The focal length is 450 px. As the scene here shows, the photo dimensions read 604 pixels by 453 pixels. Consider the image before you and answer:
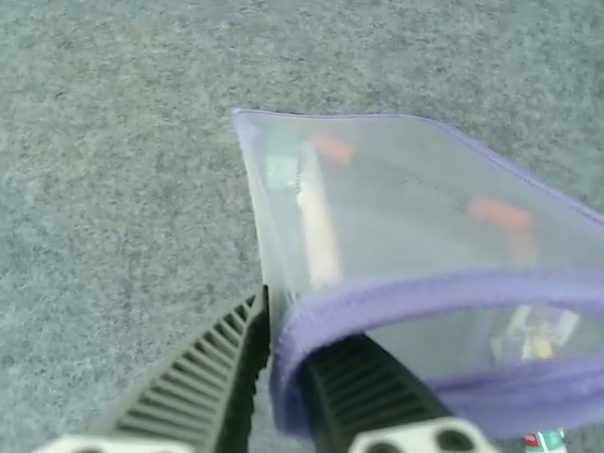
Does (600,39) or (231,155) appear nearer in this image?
(231,155)

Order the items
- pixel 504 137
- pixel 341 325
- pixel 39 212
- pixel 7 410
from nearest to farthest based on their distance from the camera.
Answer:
pixel 341 325 → pixel 7 410 → pixel 39 212 → pixel 504 137

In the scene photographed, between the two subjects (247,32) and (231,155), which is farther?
(247,32)

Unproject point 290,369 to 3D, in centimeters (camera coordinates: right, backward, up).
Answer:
(-0.3, -10.3, -3.3)

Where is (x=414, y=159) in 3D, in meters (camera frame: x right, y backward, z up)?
(0.065, -0.258, 0.039)

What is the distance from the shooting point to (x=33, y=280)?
0.263 meters

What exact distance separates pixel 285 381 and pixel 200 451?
0.035 m

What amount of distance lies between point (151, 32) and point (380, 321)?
0.283 metres

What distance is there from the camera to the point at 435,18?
31.8 cm

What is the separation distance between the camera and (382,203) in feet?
0.760

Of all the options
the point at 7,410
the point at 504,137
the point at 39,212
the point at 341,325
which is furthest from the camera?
the point at 504,137

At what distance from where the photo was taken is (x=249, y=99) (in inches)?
11.68

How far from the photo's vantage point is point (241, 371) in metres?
0.097

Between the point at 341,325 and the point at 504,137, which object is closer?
the point at 341,325

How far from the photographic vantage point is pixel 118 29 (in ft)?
1.002

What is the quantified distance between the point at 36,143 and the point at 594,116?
36.4 cm

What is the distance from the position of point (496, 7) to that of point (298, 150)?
19.3 centimetres

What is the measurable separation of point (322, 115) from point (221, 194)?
8.5 cm

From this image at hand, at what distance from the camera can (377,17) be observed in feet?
1.038

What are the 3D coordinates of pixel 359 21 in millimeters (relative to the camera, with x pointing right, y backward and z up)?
(40, -315, 143)

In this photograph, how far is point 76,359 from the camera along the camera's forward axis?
25.3cm

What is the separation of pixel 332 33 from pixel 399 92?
0.205 ft

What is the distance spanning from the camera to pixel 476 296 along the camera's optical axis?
0.102 meters
